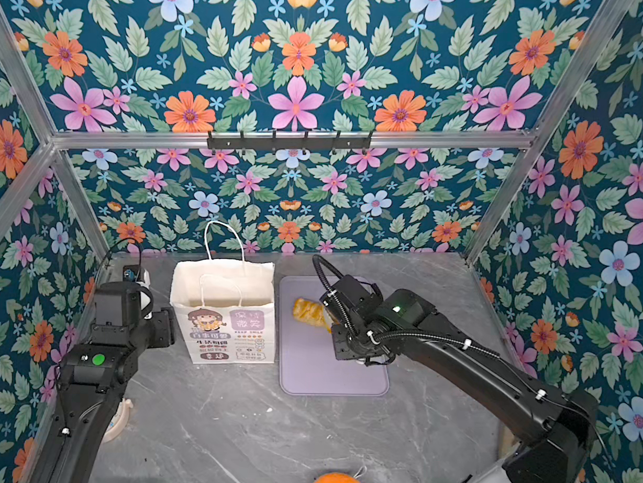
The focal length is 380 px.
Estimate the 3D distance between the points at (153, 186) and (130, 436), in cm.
65.6
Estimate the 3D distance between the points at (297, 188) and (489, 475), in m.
0.80
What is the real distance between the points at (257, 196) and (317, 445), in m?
0.68
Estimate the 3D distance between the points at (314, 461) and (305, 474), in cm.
3.5
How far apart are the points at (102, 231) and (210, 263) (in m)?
0.55
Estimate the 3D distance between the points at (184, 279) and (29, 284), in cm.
37.9
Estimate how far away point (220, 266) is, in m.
0.86
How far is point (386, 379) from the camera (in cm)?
95.0
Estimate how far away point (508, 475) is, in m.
0.49
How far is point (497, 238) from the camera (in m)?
1.14
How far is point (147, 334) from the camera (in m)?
0.63
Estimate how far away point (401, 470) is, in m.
0.83
